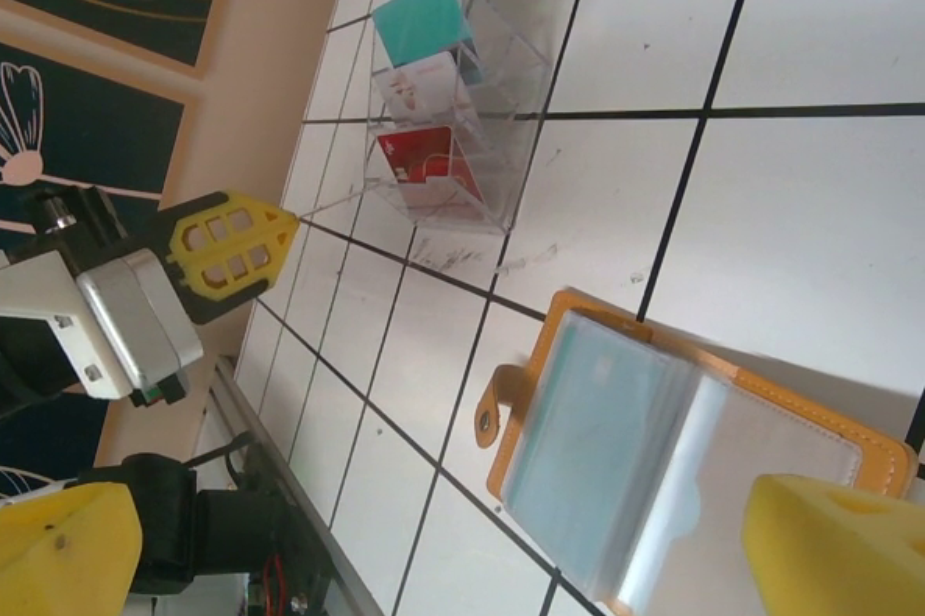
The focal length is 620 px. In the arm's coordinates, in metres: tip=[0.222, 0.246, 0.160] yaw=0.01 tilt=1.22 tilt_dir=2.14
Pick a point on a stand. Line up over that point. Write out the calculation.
Stand: at (481, 138)
Going straight down, the gripper lands at: (882, 536)
Gap right in the image ≈ -0.114 m
Gap up in the image ≈ 0.199 m
Image right, in the arm's axes = (cos(yaw), sin(yaw)) = (cos(0.01), sin(0.01)) = (1.000, 0.010)
Image up, in the arm's axes = (-sin(yaw), cos(yaw)) = (-0.010, 1.000)
Move = gap right * image right + gap up * image up = -0.114 * (1.000, 0.010) + 0.199 * (-0.010, 1.000) = (-0.116, 0.198) m
Target = tip + move = (0.222, 0.246) + (-0.116, 0.198) = (0.106, 0.444) m
Distance to move = sqrt((-0.116)^2 + 0.198^2) = 0.229 m
Lined up before moving (within 0.02 m)? 0.229 >= 0.02, so no
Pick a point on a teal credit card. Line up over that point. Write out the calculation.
Teal credit card: at (590, 434)
Going straight down, the gripper lands at: (882, 536)
Gap right in the image ≈ -0.085 m
Gap up in the image ≈ 0.043 m
Image right, in the arm's axes = (cos(yaw), sin(yaw)) = (cos(0.01), sin(0.01)) = (1.000, 0.010)
Image up, in the arm's axes = (-sin(yaw), cos(yaw)) = (-0.010, 1.000)
Move = gap right * image right + gap up * image up = -0.085 * (1.000, 0.010) + 0.043 * (-0.010, 1.000) = (-0.085, 0.042) m
Target = tip + move = (0.222, 0.246) + (-0.085, 0.042) = (0.137, 0.288) m
Distance to move = sqrt((-0.085)^2 + 0.042^2) = 0.095 m
Lined up before moving (within 0.02 m)? 0.095 >= 0.02, so no
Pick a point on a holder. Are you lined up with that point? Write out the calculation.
Holder: at (551, 332)
Going straight down, the gripper lands at: (882, 536)
Gap right in the image ≈ -0.106 m
Gap up in the image ≈ 0.094 m
Image right, in the arm's axes = (cos(yaw), sin(yaw)) = (cos(0.01), sin(0.01)) = (1.000, 0.010)
Image up, in the arm's axes = (-sin(yaw), cos(yaw)) = (-0.010, 1.000)
Move = gap right * image right + gap up * image up = -0.106 * (1.000, 0.010) + 0.094 * (-0.010, 1.000) = (-0.107, 0.093) m
Target = tip + move = (0.222, 0.246) + (-0.107, 0.093) = (0.115, 0.339) m
Distance to move = sqrt((-0.107)^2 + 0.093^2) = 0.142 m
Lined up (within 0.02 m)? 0.142 >= 0.02, so no
